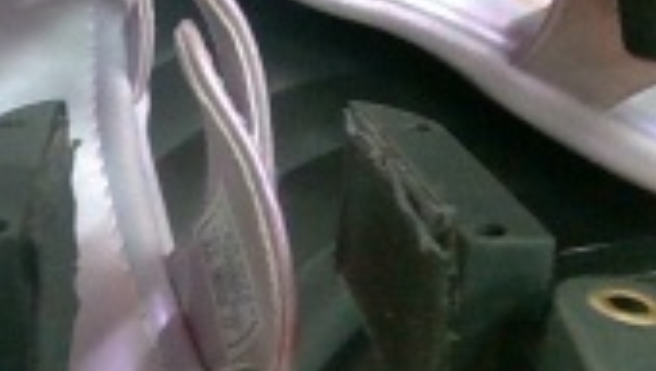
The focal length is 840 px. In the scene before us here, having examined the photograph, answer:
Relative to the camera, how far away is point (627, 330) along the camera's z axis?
0.258 feet

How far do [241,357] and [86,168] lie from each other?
0.047m

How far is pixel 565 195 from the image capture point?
19.7cm

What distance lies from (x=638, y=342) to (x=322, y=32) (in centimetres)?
14.0

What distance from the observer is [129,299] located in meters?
0.118

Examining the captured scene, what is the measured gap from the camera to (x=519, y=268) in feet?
0.276

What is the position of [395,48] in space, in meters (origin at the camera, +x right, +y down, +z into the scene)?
(0.015, -0.033, 0.212)

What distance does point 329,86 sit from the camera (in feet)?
0.652

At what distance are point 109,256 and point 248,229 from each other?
0.029m

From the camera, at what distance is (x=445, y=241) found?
0.087 meters

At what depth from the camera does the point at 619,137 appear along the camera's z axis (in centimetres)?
18.5

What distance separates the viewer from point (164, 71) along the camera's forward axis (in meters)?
0.184

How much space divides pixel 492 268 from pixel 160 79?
11.6cm

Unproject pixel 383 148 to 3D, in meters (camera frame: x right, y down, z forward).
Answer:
(0.006, -0.004, 0.103)

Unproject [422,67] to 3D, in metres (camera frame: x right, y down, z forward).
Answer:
(0.022, -0.029, 0.212)

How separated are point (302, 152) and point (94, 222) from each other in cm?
7.0

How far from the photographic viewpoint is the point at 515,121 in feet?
0.689
